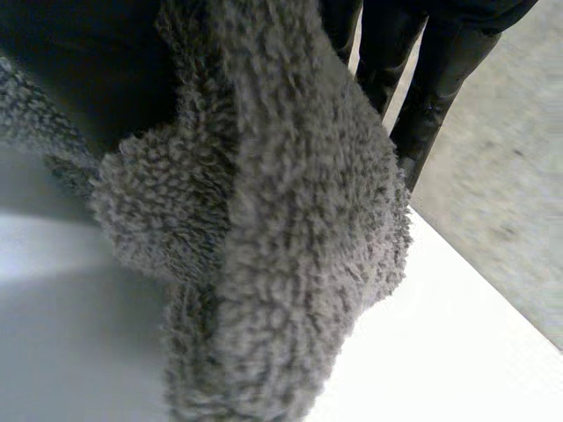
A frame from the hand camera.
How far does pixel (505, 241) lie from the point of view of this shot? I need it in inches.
Approx. 20.6 inches.
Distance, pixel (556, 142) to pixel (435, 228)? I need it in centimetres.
Approx. 20.3 centimetres.
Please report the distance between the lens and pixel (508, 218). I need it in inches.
Approx. 20.5 inches.
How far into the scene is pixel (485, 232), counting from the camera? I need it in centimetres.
Approx. 53.8 centimetres.
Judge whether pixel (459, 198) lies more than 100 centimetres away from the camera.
No.
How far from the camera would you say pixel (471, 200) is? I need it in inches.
Approx. 21.5 inches.
